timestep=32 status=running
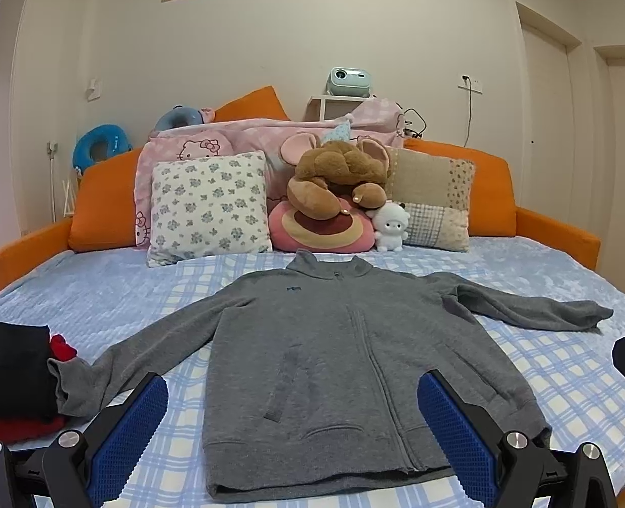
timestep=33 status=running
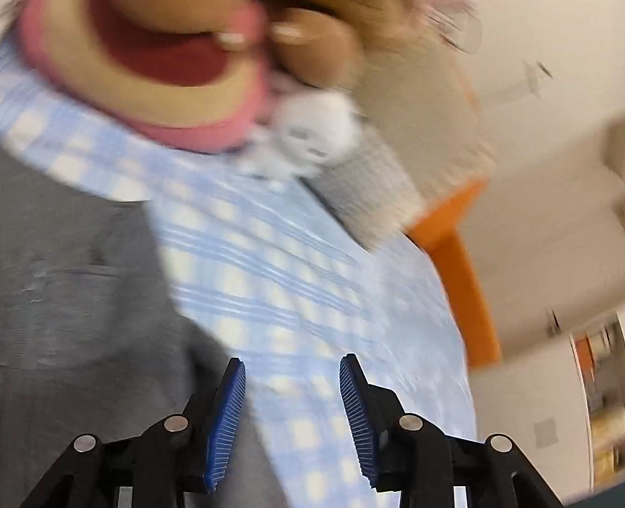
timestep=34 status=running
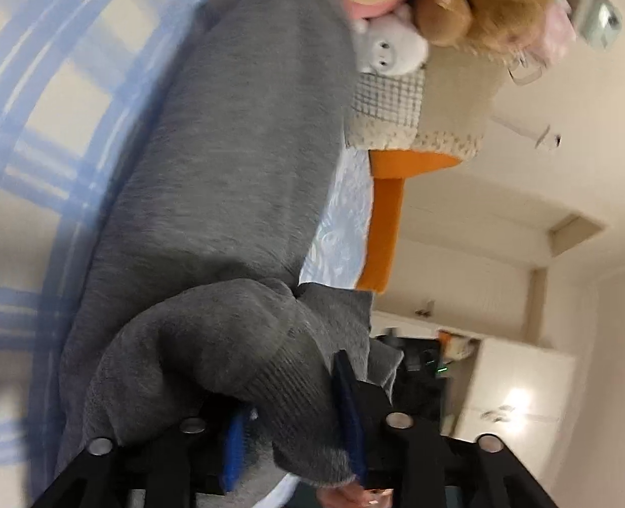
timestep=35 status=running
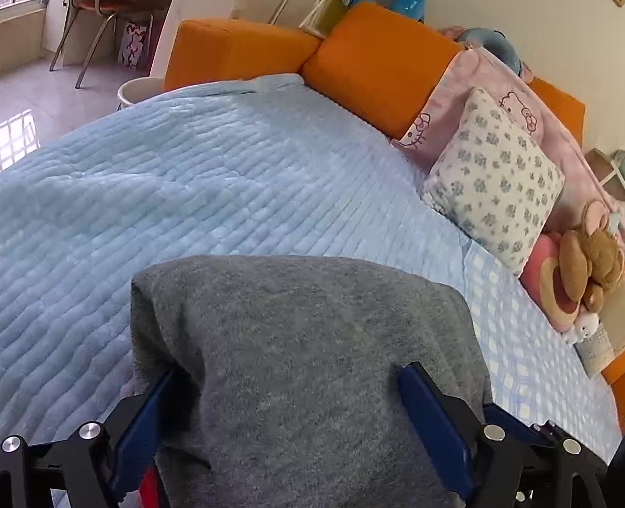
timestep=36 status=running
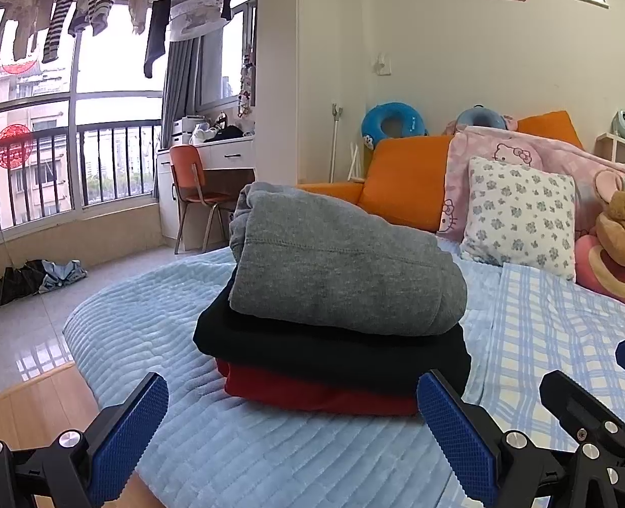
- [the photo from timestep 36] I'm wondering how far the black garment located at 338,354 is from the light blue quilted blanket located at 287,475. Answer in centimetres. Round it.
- 12 centimeters.
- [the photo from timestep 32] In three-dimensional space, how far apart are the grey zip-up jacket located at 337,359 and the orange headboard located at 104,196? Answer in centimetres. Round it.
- 113 centimeters.
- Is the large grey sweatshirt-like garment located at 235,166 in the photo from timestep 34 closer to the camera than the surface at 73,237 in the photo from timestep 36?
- Yes.
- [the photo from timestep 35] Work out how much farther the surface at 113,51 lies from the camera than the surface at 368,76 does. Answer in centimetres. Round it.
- 47 centimeters.
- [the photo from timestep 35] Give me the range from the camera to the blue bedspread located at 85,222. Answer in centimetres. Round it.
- 26 centimeters.
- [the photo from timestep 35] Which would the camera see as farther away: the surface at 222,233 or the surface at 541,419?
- The surface at 541,419.
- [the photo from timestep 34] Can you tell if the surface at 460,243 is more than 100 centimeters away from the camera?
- Yes.
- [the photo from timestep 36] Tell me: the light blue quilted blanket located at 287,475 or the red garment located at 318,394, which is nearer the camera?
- The light blue quilted blanket.
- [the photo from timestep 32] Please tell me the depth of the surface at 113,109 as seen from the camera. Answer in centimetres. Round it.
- 123 centimeters.
